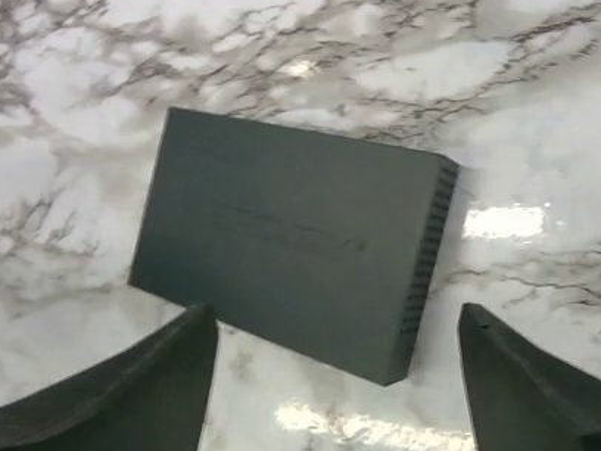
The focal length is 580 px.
The spot at pixel <224, 187> sits 0.291 metres from the camera.
The spot at pixel <366, 423> sits 0.264 metres from the camera.
The spot at pixel <482, 154> sits 0.248 metres from the camera.
The spot at pixel <202, 68> sits 0.341 metres from the camera.
The spot at pixel <236, 299> sits 0.280 metres from the camera.
The spot at pixel <538, 151> sits 0.235 metres from the camera.
The distance between the lens and the spot at pixel <463, 448> is 0.239 metres.
